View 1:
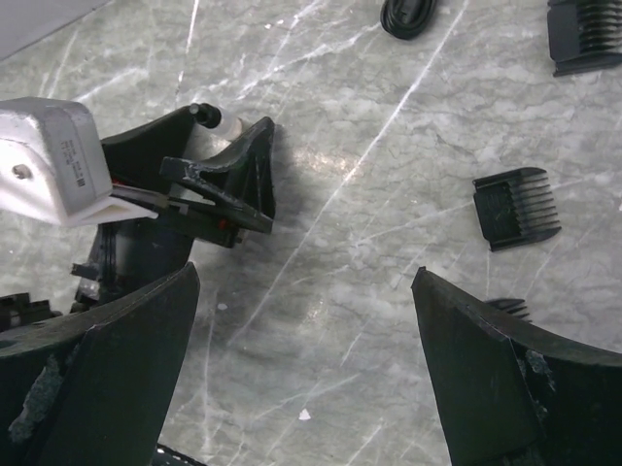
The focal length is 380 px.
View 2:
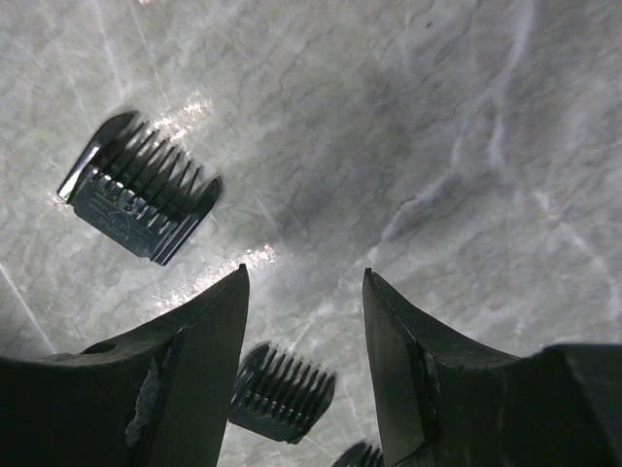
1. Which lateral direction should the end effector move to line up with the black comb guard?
left
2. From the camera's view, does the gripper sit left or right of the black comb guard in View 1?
left
